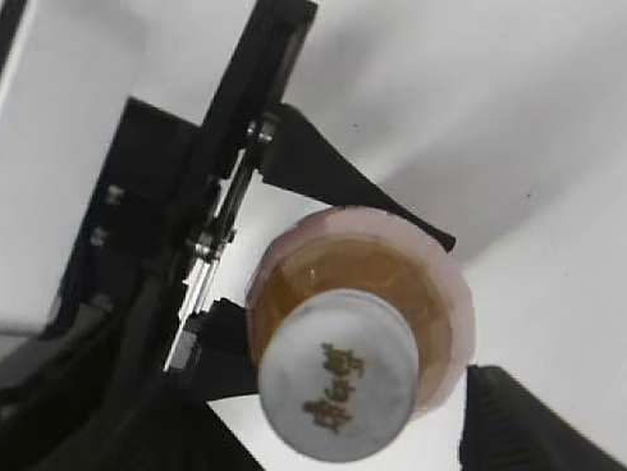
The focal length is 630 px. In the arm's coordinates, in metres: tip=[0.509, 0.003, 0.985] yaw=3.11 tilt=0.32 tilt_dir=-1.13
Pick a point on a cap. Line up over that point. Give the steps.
Cap: at (338, 376)
Where the gripper would land: (321, 415)
Error right in the image ≈ 0.004 m
Error up in the image ≈ 0.010 m
Image right, in the arm's axes = (cos(yaw), sin(yaw)) = (cos(3.11), sin(3.11)) = (-1.000, 0.032)
Image up, in the arm's axes = (-sin(yaw), cos(yaw)) = (-0.032, -1.000)
Move = error right * image right + error up * image up = 0.004 * (-1.000, 0.032) + 0.010 * (-0.032, -1.000) = (-0.004, -0.010) m
Goal = tip + move = (0.509, 0.003) + (-0.004, -0.010) = (0.505, -0.007) m
Length of the move = sqrt((-0.004)^2 + (-0.010)^2) = 0.011 m
Already lined up (within 0.02 m)? 0.011 < 0.02, so yes
